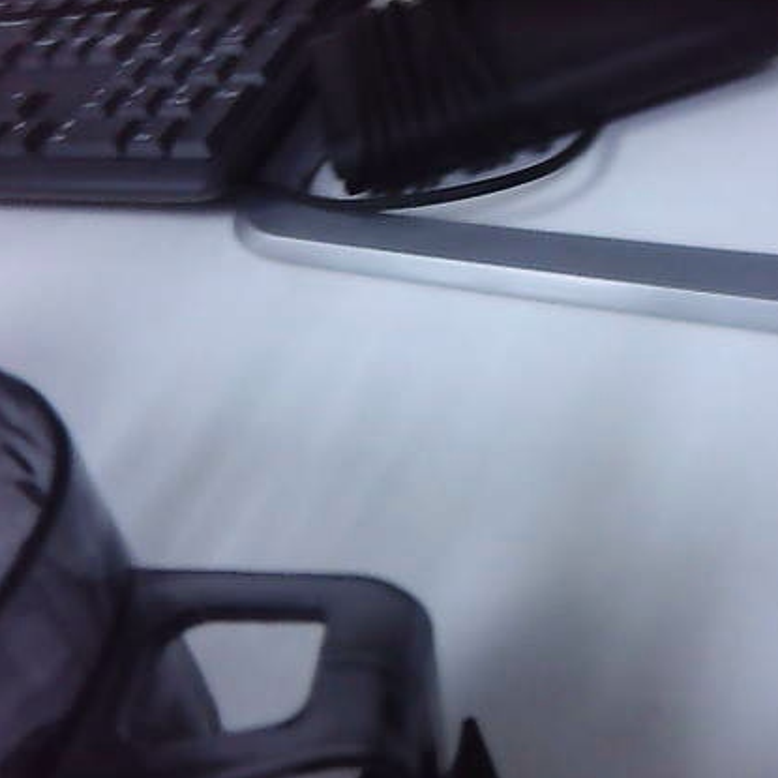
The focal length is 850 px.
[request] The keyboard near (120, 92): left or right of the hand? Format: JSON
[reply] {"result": "left"}
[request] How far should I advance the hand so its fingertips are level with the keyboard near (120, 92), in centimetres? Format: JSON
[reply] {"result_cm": 26.5}
